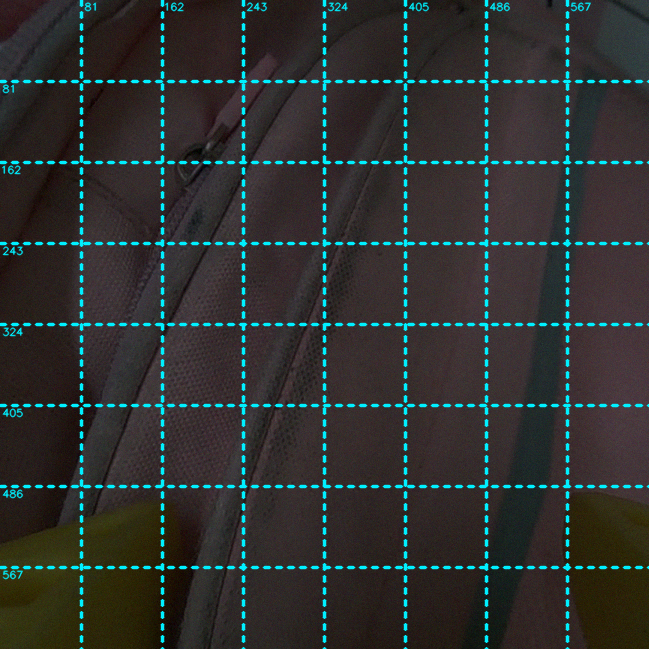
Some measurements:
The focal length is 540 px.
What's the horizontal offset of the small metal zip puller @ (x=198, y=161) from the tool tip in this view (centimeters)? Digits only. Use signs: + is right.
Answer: -3.7
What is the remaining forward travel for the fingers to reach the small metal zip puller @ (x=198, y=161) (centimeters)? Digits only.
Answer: 5.6
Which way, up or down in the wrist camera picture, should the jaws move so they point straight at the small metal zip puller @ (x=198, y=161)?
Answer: up
